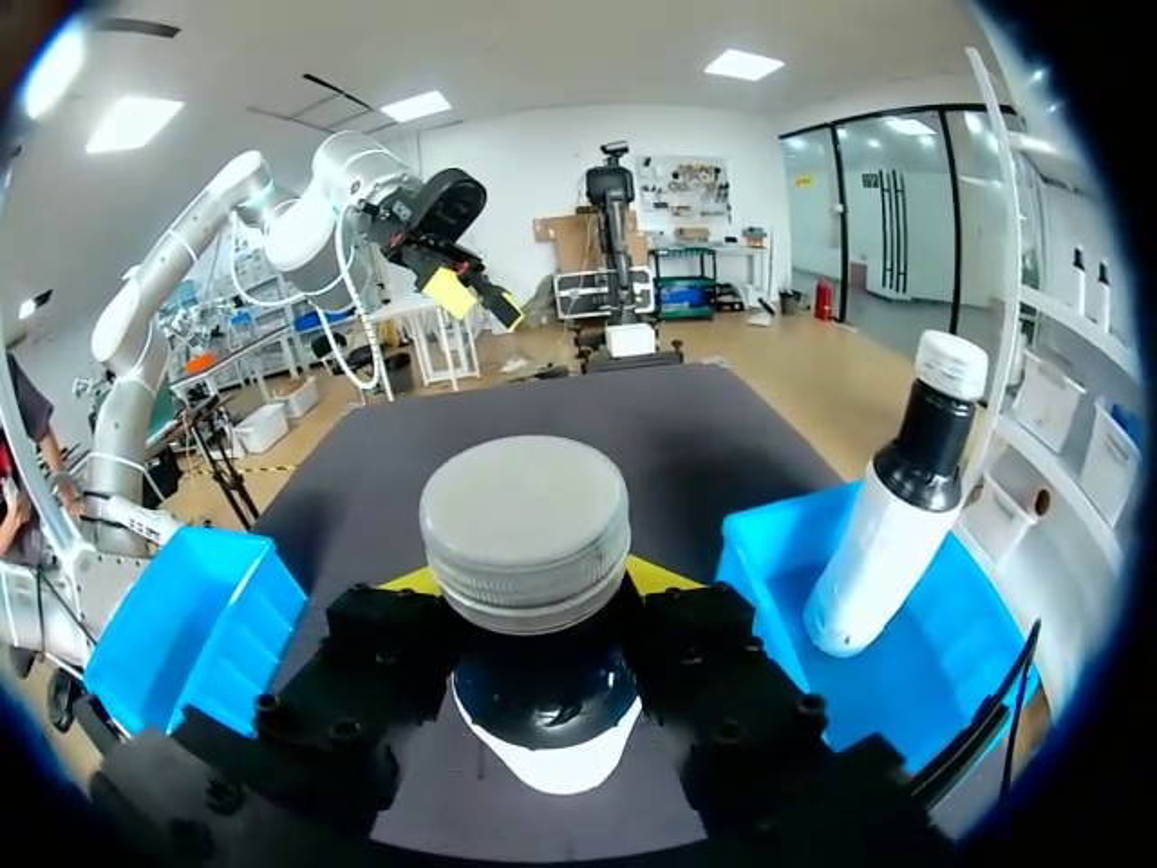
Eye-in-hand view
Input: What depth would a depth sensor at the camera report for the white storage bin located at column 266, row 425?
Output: 218.8 cm
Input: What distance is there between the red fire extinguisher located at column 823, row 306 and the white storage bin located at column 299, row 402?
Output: 517.6 cm
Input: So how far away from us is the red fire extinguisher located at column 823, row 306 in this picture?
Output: 331.9 cm
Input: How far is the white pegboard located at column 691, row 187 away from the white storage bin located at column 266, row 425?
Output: 471.3 cm
